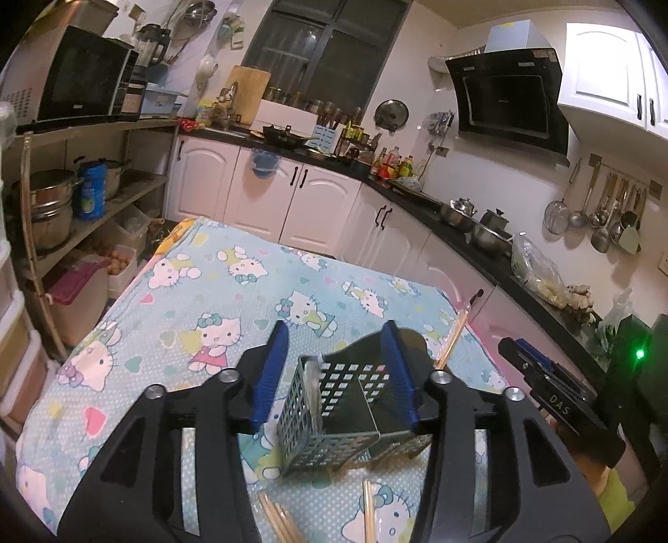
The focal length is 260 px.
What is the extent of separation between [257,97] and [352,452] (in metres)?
2.15

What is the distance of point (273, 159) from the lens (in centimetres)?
135.5

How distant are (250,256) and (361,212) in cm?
114.8

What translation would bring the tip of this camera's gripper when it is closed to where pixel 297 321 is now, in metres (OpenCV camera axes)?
(-0.061, 0.058, 0.293)

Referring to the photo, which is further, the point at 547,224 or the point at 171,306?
the point at 547,224

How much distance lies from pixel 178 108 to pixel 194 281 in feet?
4.72

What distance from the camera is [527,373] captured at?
0.16m

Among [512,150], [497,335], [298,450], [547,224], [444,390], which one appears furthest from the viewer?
[512,150]

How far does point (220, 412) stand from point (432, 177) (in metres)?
2.06

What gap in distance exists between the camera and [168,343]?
277mm

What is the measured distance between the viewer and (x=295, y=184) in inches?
61.05

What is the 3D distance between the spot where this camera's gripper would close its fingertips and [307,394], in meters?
0.08

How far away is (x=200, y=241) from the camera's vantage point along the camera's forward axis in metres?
0.51

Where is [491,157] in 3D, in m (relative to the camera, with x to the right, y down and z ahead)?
(0.985, -0.680, 1.280)

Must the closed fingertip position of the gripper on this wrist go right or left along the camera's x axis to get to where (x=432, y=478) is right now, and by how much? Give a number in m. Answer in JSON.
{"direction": "right", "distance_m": 0.025}

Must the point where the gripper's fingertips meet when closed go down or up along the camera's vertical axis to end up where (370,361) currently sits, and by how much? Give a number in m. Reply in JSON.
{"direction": "down", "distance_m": 0.054}

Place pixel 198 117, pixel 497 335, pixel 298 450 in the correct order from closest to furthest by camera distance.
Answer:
1. pixel 298 450
2. pixel 497 335
3. pixel 198 117

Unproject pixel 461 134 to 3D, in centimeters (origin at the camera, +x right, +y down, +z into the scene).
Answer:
(89.3, -92.3, 147.1)

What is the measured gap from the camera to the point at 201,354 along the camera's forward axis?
11.44 inches

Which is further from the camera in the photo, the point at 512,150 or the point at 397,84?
the point at 397,84

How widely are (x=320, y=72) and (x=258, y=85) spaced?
55.5 cm

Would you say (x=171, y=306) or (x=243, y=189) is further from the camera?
(x=243, y=189)

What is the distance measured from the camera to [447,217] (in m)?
0.94

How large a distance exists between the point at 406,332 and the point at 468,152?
174.0 cm

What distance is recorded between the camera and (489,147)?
1301 mm

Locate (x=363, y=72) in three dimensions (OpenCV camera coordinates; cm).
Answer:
(26.4, -168.1, 176.2)

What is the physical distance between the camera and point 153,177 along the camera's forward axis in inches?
46.67
